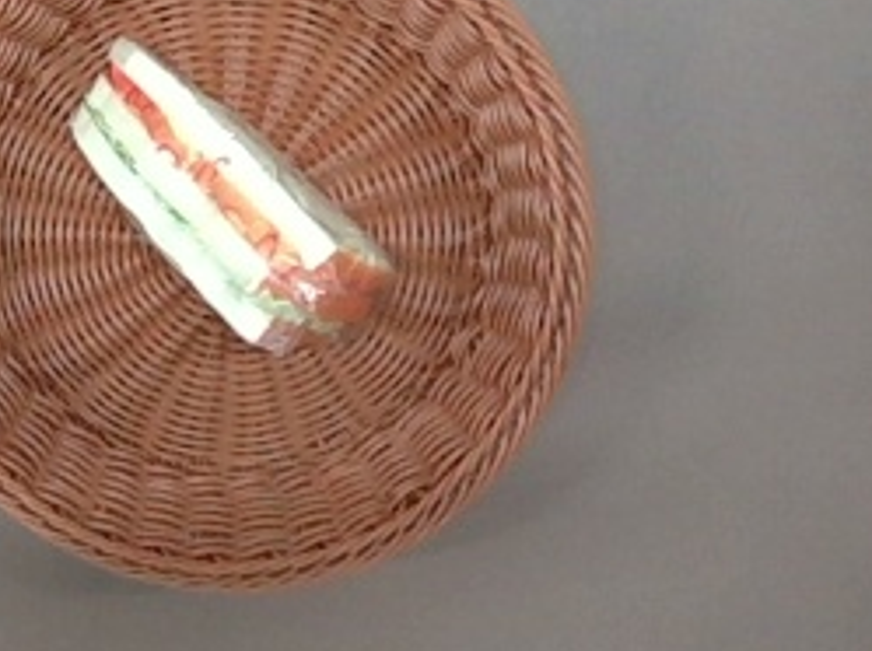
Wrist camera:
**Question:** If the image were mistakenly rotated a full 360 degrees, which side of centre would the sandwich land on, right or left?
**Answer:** left

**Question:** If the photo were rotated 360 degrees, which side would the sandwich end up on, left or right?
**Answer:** left

